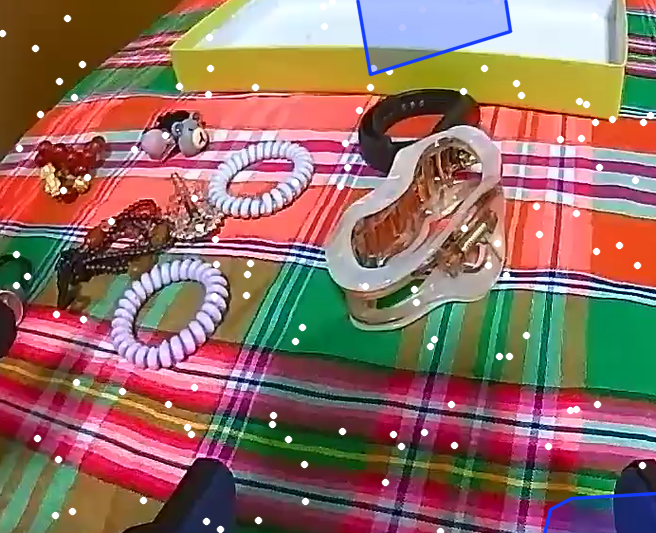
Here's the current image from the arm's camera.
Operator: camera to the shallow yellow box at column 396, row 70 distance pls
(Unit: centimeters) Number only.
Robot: 31.2
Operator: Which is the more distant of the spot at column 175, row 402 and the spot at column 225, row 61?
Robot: spot at column 225, row 61
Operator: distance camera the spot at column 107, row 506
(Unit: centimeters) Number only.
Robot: 17.8
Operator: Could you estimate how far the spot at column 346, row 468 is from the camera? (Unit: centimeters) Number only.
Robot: 17.4
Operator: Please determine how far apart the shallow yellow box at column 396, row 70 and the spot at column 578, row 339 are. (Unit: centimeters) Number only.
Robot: 18.9
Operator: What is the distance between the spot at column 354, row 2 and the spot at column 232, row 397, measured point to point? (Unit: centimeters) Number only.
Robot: 35.1
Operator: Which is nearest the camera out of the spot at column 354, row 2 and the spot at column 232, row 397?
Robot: spot at column 232, row 397
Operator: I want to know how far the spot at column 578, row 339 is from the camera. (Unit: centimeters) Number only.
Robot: 18.9
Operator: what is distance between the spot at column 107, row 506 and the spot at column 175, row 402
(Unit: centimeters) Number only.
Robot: 4.7
